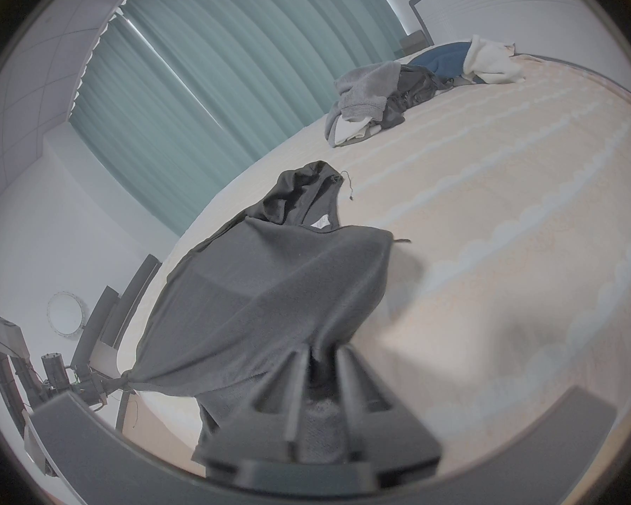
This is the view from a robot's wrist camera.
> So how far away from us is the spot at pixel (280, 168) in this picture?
21.2 in.
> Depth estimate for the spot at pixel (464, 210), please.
4.6 in.
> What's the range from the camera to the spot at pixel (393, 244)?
5.5 in.
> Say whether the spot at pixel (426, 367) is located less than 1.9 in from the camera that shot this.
No.
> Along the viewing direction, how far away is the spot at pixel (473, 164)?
5.3 in.
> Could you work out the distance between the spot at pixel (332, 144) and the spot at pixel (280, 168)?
8.6 in.
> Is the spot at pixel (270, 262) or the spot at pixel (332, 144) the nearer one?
The spot at pixel (270, 262).
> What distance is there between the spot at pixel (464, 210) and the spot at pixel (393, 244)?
2.5 in.
